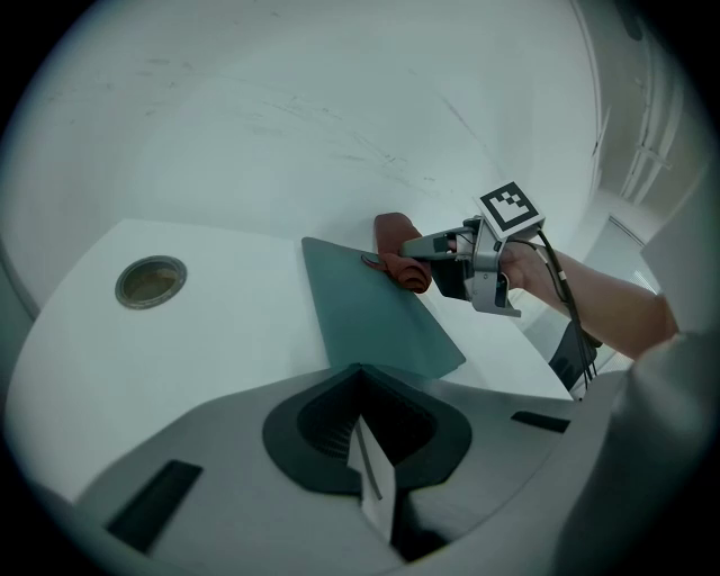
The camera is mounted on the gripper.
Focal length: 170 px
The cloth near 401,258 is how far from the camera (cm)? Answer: 24.9 cm
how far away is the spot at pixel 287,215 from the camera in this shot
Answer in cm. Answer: 23.1 cm
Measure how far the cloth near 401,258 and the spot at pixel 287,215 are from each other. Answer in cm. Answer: 18.2 cm
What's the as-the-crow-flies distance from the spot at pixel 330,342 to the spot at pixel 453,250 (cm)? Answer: 18.9 cm
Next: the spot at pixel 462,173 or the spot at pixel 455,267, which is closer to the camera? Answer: the spot at pixel 455,267
